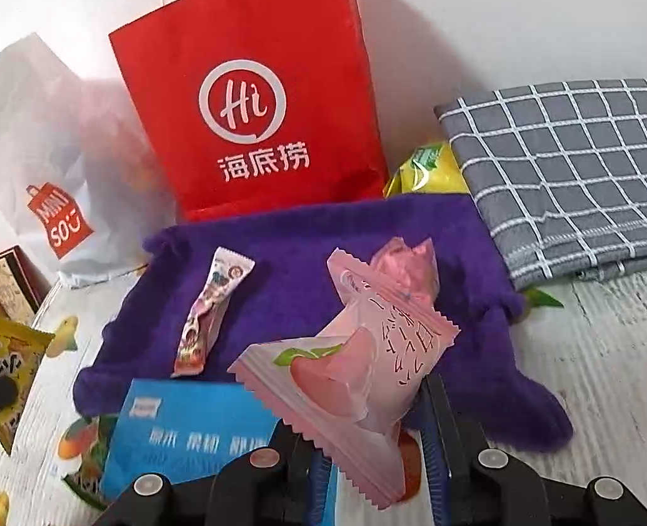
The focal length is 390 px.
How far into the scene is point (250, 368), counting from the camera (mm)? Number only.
90

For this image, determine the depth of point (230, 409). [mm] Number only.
198

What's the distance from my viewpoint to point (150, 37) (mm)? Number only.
283

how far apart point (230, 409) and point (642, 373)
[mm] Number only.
275

